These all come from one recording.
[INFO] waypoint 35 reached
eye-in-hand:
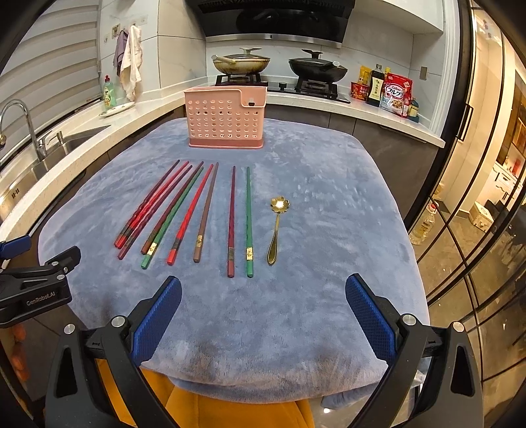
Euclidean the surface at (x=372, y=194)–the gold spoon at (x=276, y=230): 22.7 centimeters
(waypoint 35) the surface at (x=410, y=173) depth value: 86.1 centimeters
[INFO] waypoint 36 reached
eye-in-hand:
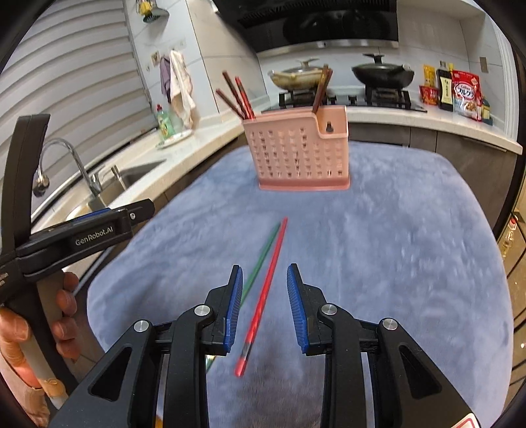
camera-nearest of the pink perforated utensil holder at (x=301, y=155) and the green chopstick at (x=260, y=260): the green chopstick
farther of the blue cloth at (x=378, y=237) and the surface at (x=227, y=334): the blue cloth at (x=378, y=237)
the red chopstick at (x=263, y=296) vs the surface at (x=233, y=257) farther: the surface at (x=233, y=257)
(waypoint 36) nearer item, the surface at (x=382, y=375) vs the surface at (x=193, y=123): the surface at (x=382, y=375)
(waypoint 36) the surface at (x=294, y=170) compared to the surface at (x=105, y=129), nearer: the surface at (x=294, y=170)
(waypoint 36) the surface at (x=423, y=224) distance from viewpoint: 24.4 centimeters
